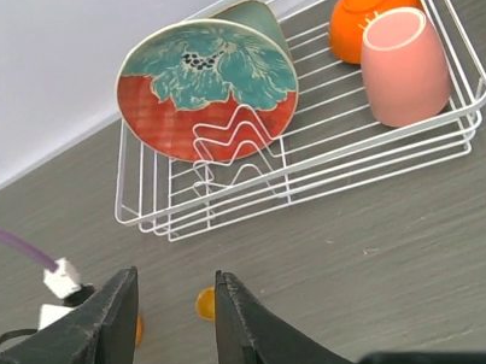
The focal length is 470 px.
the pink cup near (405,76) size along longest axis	4.7 inches
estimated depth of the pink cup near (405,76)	18.1 inches
